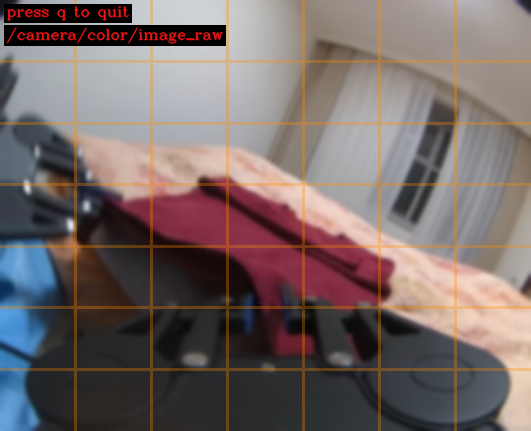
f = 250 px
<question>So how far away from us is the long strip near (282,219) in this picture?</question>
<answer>Approximately 49.2 cm.</answer>
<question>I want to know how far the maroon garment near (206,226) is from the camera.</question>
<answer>Approximately 34.0 cm.</answer>
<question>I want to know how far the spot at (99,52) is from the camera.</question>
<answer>Approximately 90.6 cm.</answer>
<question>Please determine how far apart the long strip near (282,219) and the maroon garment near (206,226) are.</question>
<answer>Approximately 19.1 cm.</answer>
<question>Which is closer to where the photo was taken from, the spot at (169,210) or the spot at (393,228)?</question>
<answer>The spot at (169,210).</answer>
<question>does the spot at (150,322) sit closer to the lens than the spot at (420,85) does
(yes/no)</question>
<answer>Yes.</answer>
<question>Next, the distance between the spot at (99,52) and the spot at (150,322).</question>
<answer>Approximately 164.7 cm.</answer>
